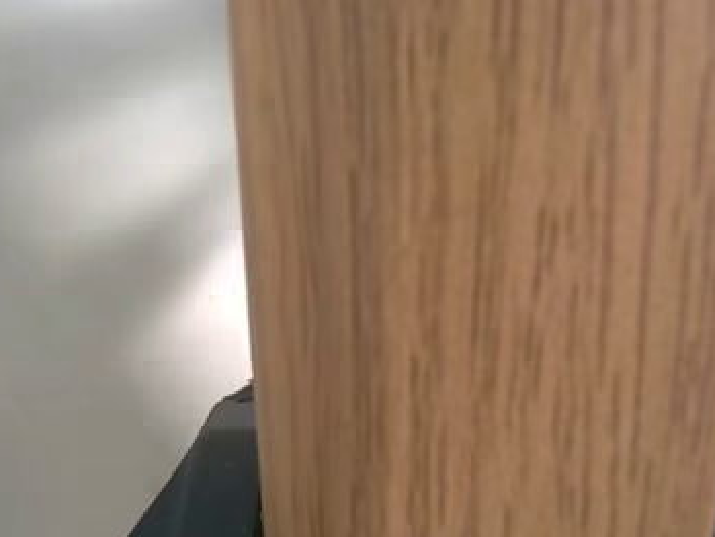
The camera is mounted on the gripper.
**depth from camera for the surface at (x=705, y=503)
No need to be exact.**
about 6 cm

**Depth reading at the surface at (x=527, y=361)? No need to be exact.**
about 5 cm

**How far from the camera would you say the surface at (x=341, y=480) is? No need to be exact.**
about 5 cm

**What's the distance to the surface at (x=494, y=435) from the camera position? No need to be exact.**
about 5 cm

